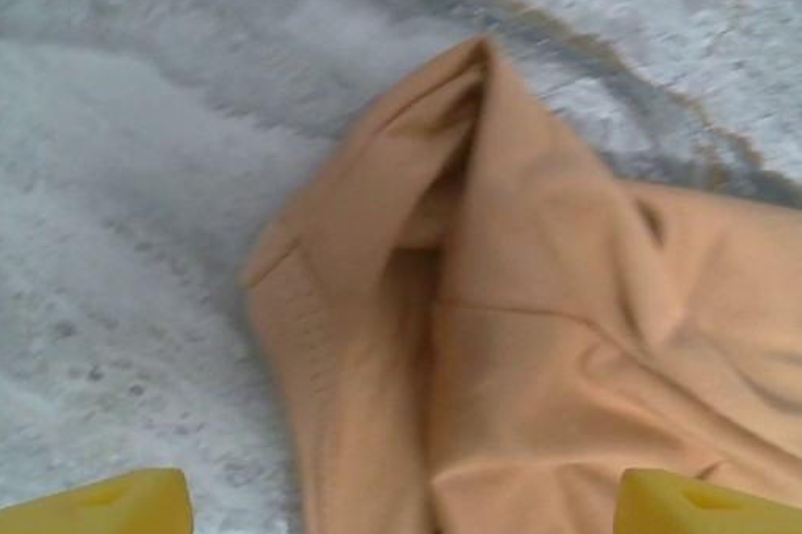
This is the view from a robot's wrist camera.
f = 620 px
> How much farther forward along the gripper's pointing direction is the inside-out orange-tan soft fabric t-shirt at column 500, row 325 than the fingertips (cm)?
Roughly 4.5 centimetres ahead of the tips.
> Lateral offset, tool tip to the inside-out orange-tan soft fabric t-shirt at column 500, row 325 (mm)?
21 millimetres right, approximately.
